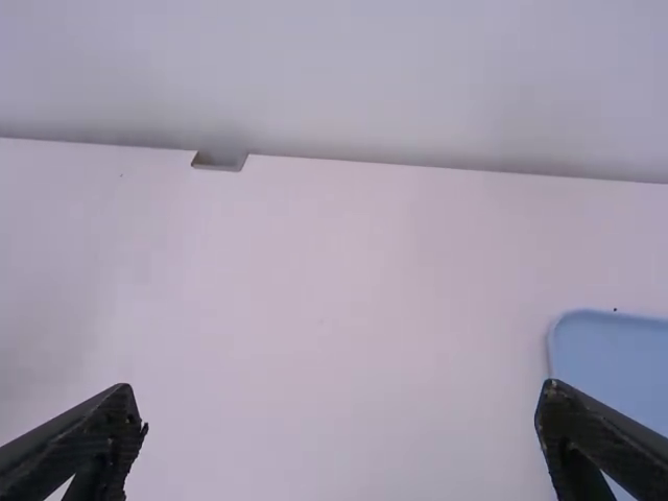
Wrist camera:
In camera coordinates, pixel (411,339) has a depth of thirty-four centimetres.
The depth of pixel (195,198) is forty-five centimetres.
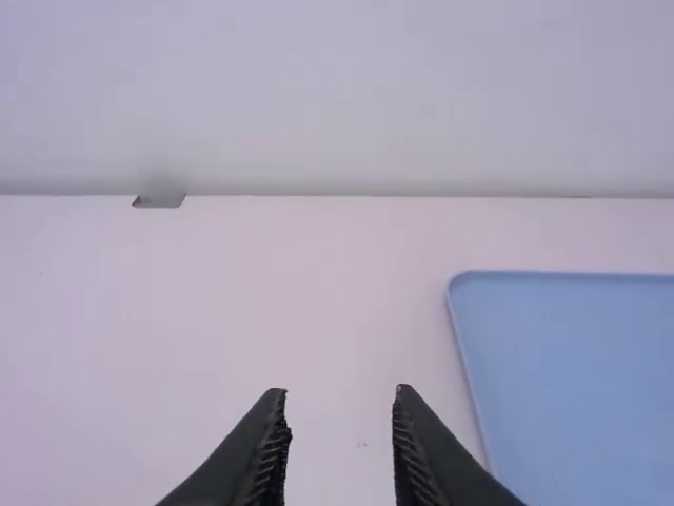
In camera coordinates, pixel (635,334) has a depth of thirty-seven centimetres.
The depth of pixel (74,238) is forty-eight centimetres.
